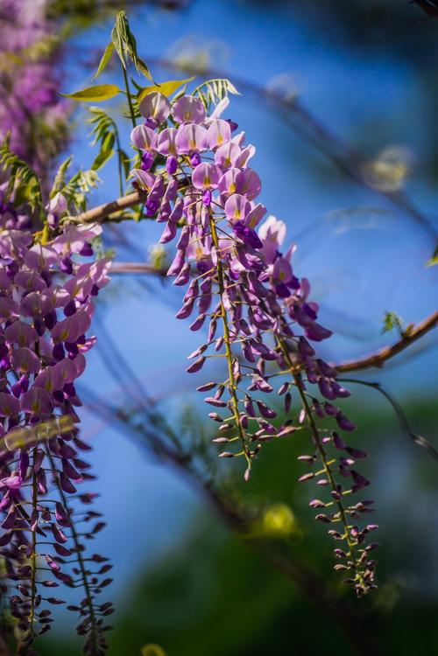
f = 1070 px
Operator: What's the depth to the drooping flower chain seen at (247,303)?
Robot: Roughly 635 mm
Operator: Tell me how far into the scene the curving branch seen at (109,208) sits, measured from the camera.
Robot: Roughly 687 mm
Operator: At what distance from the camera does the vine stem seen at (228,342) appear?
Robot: Roughly 635 mm
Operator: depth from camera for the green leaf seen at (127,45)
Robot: Roughly 656 mm
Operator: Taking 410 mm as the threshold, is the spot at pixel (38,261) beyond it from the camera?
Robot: Yes
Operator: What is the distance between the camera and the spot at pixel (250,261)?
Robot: Roughly 625 mm
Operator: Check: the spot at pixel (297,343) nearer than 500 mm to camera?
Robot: No
